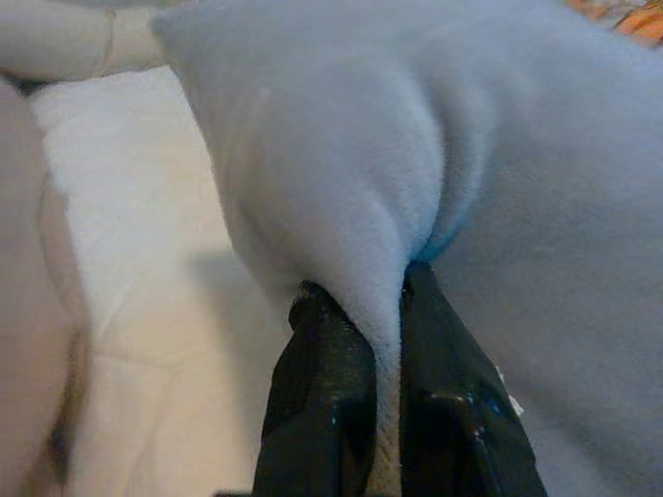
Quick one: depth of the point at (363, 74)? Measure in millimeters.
About 98 mm.
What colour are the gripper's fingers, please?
Black
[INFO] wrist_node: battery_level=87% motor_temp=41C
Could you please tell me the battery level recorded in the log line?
The recorded battery level is 87%.
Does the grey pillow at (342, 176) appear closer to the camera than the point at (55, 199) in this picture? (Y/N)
Y.
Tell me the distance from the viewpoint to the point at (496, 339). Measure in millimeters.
About 97 mm.
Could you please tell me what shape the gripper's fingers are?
Tapered, narrowing towards the tips
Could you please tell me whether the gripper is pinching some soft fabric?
Yes, the gripper is pinching some soft fabric.
